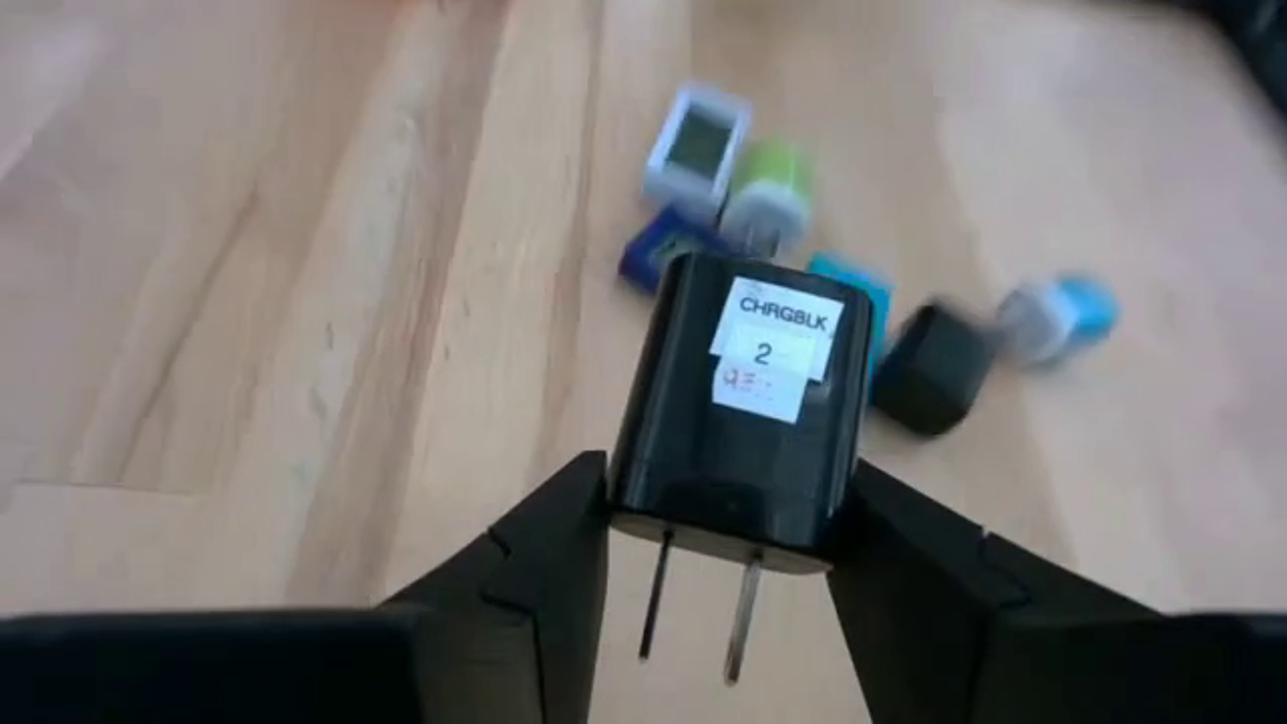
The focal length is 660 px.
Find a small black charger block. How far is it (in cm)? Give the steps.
Location: (734, 455)
Edge pixels: (620, 437), (843, 498)
Apparent size = √((843 - 620)² + (498 - 437)²) = 231 px
Actual size ≈ 3.0 cm
Distance = focal length × actual size / apparent size = 660 × 3.0 / 231 = 8.6 cm
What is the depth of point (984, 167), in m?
0.341
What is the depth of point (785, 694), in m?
0.182
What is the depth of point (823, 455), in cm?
8.4
